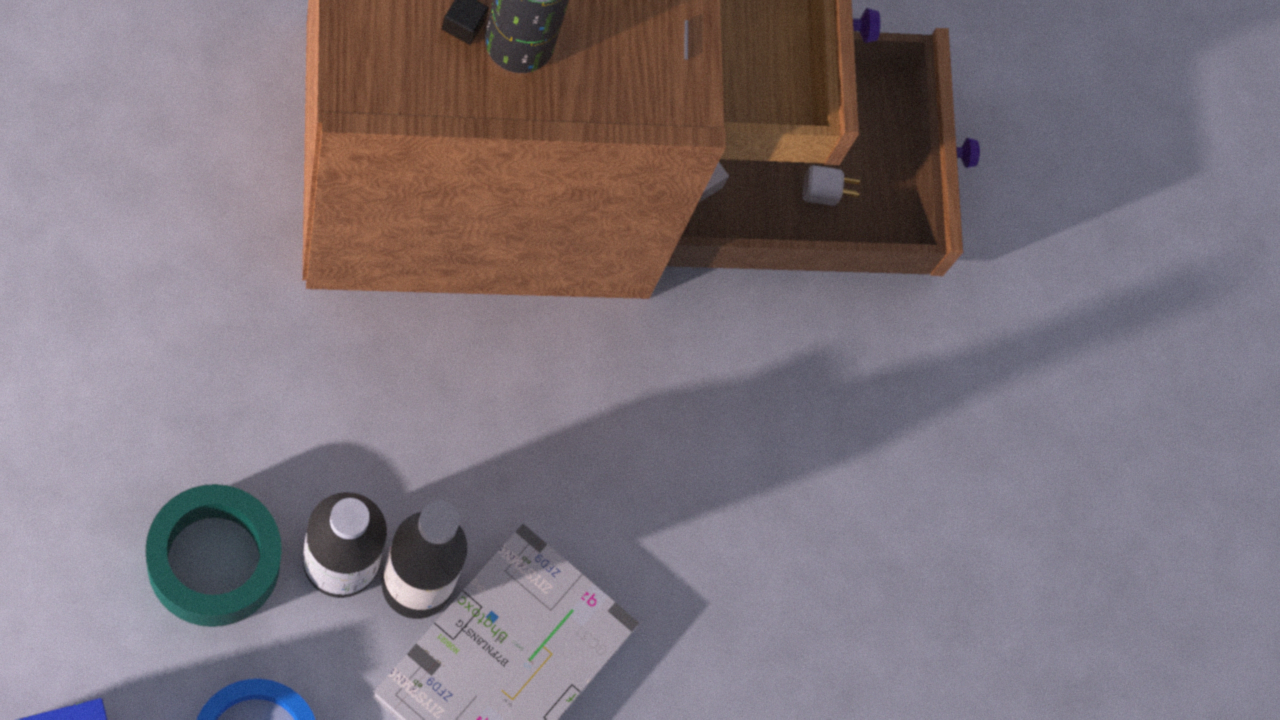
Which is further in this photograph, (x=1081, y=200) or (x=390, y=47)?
(x=1081, y=200)

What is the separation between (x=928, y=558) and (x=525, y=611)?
36.4 cm

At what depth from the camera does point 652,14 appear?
192.1 cm

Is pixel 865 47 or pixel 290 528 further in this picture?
pixel 865 47

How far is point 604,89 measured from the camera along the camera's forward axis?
189.6cm

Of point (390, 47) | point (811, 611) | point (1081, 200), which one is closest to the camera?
point (390, 47)

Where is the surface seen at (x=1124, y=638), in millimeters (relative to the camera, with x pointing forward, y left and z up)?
(2211, -426, -245)

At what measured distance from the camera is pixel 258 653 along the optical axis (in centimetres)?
208.7

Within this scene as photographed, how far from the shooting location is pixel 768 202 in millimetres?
2260

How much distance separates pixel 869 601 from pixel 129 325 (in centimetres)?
68.1

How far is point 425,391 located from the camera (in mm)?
2177

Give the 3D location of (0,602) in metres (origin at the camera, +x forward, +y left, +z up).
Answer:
(2.066, 0.525, -0.199)

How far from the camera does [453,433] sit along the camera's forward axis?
217.0cm

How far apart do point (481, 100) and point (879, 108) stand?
54.7 cm

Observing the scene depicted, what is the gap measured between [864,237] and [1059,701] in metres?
0.446

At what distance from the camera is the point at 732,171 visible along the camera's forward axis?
226.4cm

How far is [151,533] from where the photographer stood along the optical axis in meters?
2.054
